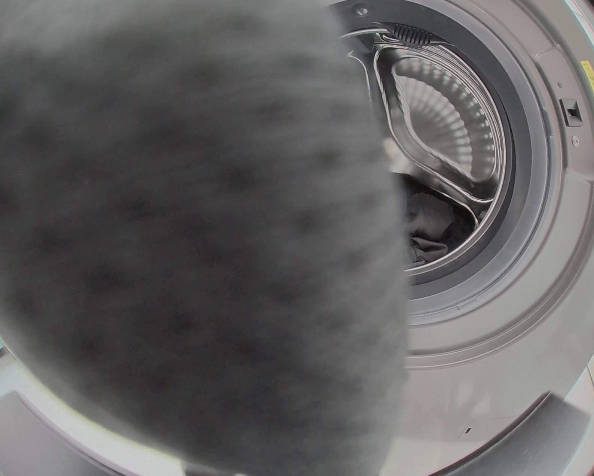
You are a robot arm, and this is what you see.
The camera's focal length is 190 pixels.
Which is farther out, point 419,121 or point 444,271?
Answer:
Point 419,121
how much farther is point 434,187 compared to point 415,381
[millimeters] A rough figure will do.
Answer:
160 mm
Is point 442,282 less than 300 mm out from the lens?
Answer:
Yes
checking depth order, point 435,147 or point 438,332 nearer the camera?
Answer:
Point 438,332
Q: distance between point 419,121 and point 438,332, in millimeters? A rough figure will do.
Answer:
376 mm
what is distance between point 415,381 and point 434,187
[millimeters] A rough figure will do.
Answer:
349 mm
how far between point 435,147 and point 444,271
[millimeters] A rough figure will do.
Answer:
282 mm
